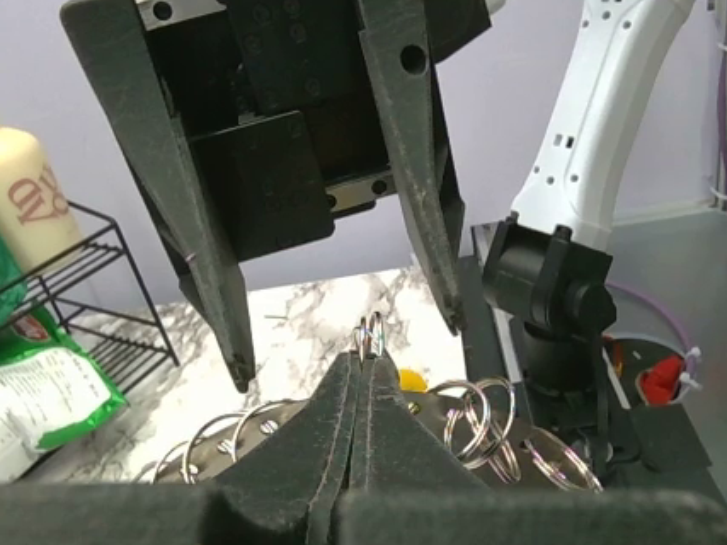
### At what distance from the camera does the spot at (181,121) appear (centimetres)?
Its depth is about 20.8 cm.

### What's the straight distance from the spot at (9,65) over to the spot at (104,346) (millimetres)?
Roughly 323 mm.

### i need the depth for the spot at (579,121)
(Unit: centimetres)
About 45.4 cm from the camera.

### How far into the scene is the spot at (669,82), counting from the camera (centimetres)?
It's 70.6 cm away.

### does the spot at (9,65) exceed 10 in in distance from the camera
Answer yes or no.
yes

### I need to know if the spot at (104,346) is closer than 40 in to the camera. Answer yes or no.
yes

